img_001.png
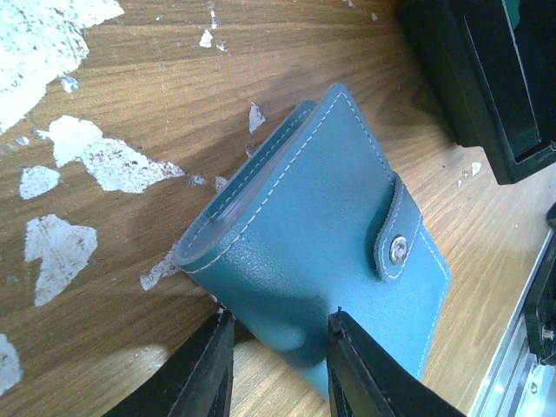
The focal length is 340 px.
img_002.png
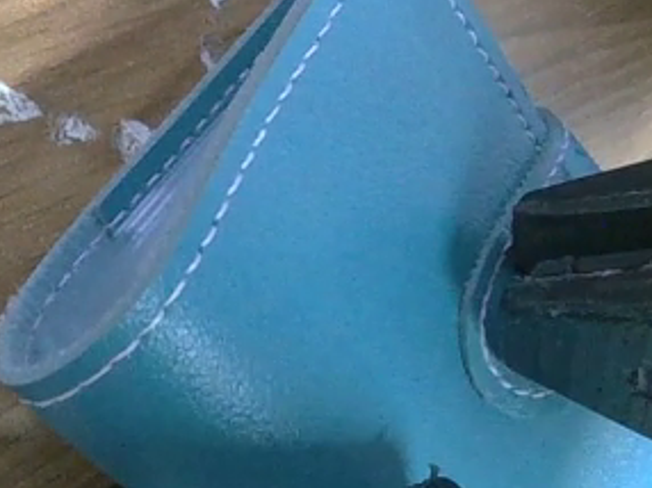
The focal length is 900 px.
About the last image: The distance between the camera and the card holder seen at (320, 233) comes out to 8.9 cm.
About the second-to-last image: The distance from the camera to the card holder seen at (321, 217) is 9.5 cm.
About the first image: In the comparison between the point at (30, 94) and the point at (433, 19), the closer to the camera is the point at (30, 94).
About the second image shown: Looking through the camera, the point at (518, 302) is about 10.3 cm away.
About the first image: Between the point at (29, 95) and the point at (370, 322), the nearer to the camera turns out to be the point at (29, 95).
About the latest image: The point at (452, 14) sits 10.8 cm from the camera.
